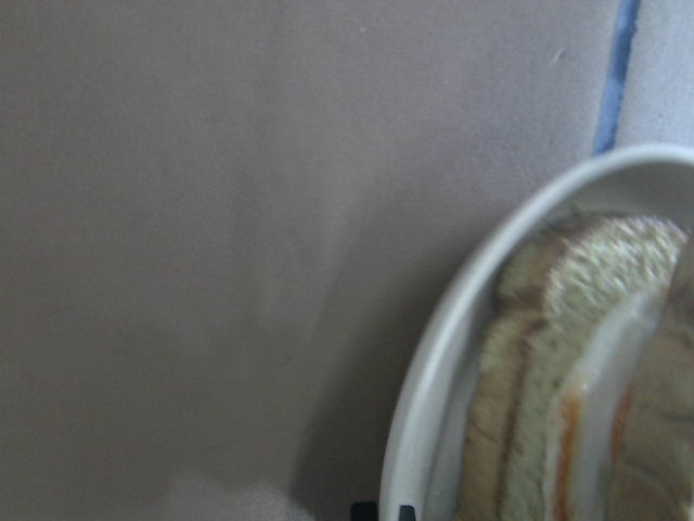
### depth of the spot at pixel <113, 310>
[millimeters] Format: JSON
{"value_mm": 129}

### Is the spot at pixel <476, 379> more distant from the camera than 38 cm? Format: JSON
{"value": false}

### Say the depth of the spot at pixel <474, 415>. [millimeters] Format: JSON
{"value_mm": 150}

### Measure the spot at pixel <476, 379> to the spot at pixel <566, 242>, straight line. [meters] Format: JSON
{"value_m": 0.049}

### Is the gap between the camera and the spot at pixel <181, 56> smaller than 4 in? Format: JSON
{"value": false}

